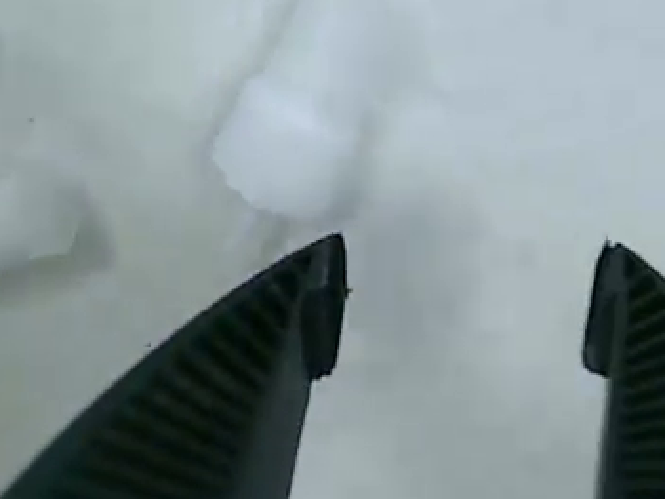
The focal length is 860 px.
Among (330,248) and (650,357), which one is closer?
(650,357)

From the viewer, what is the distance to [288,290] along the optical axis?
129mm

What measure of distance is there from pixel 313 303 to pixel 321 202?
0.057 metres

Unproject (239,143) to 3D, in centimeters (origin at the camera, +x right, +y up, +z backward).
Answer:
(-1.9, 2.2, -18.0)

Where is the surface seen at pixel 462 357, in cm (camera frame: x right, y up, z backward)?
(2.9, -2.4, -19.3)

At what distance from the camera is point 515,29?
0.161 meters

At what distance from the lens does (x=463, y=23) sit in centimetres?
16.3

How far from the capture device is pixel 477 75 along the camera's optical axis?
0.545 ft

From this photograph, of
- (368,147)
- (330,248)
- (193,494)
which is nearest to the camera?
(193,494)

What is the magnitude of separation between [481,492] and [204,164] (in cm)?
9.8

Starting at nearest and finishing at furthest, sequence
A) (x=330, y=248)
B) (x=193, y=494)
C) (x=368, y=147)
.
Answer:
(x=193, y=494), (x=330, y=248), (x=368, y=147)

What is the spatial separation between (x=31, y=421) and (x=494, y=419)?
0.112 m

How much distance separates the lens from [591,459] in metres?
0.192

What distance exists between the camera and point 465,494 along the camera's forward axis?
203 millimetres

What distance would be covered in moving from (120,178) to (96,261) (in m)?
0.022

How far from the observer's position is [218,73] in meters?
0.177

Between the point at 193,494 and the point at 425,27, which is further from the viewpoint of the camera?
the point at 425,27

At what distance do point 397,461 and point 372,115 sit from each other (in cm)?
8.4

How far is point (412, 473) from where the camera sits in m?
0.205

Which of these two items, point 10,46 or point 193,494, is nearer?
point 193,494

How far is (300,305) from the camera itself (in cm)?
12.6

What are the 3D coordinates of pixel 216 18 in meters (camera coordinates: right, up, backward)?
(-0.023, 0.047, -0.173)

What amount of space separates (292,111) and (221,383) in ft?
0.267
